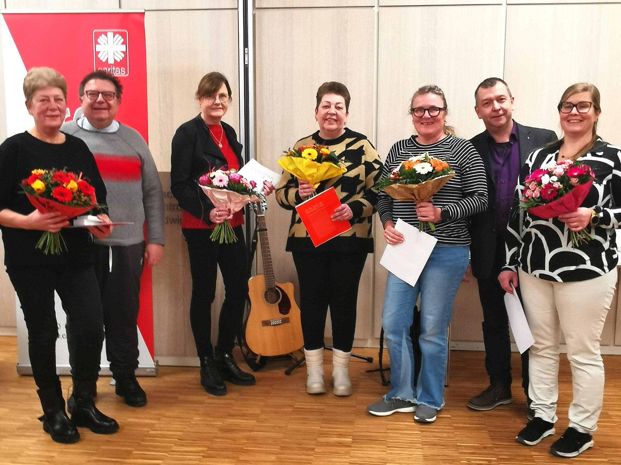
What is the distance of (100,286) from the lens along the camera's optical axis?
2.86m

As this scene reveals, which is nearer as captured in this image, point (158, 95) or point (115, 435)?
point (115, 435)

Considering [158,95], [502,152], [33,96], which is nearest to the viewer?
[33,96]

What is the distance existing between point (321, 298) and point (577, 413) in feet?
4.60

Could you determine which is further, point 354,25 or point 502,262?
point 354,25

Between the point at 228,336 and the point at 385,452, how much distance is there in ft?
4.24

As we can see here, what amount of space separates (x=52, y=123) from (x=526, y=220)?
2.25m

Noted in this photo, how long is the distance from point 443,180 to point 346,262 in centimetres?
76

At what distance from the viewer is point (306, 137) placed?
3.02 meters

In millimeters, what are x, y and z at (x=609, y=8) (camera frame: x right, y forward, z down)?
(2080, 3646, -1562)

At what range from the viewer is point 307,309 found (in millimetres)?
3059

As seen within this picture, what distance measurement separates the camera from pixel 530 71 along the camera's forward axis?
3745 millimetres

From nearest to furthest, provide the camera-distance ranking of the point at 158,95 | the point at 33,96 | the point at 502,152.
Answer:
the point at 33,96 → the point at 502,152 → the point at 158,95

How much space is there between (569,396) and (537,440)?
738 mm

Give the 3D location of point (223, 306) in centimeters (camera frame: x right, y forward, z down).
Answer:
(-55, 331, 47)

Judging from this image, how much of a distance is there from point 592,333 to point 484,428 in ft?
2.52

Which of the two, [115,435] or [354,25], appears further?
[354,25]

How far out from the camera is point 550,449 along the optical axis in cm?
248

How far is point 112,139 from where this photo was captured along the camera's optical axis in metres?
2.89

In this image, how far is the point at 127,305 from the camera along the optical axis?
3023mm

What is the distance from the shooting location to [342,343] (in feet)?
10.1

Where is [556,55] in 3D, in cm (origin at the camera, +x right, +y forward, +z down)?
(175, 372, -126)

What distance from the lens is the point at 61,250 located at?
2369 millimetres
